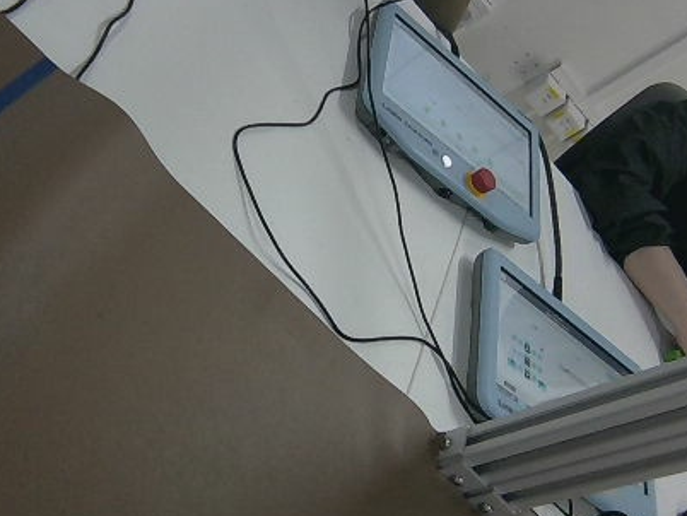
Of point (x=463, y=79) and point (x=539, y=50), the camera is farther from point (x=539, y=50).
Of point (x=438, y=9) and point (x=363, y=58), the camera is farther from point (x=438, y=9).
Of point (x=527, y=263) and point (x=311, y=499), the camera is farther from point (x=527, y=263).
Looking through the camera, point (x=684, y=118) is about 125.2 cm away.
